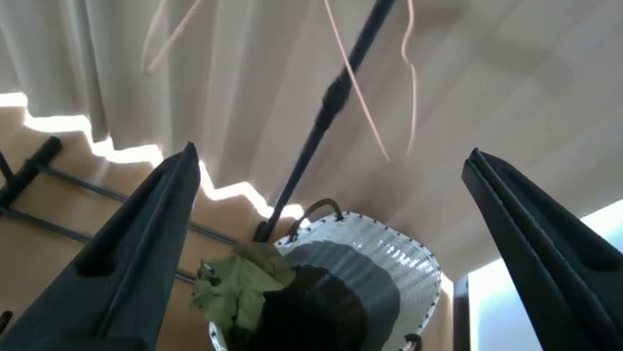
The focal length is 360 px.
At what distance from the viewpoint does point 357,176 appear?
1154mm

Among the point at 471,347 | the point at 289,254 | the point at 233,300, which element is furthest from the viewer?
the point at 471,347

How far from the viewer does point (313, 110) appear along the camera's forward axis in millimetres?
967

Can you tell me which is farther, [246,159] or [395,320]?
[246,159]

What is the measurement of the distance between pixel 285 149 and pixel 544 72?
2.257 feet

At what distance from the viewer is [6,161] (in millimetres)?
975

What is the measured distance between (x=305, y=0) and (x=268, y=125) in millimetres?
394

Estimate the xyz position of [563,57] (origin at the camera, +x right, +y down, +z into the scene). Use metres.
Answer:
(0.524, -0.245, 0.752)

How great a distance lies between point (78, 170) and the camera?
1110 mm

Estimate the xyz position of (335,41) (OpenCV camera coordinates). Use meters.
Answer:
(0.052, -0.295, 0.802)

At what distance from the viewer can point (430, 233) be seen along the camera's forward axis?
4.023 ft

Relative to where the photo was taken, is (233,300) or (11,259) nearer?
(233,300)

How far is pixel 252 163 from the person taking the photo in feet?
3.91

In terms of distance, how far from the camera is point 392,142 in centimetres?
102.4

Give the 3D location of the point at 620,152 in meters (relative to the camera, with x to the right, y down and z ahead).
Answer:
(0.737, -0.055, 0.862)

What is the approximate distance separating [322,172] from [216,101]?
39.6 cm

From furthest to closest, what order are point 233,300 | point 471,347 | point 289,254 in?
point 471,347 > point 289,254 > point 233,300

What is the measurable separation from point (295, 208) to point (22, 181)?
2.702 feet

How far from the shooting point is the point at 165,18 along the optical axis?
80.9 cm

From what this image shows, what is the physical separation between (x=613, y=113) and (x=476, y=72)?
343 mm

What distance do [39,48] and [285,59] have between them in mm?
642

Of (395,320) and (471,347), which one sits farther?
(471,347)

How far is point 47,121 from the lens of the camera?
3.738 feet
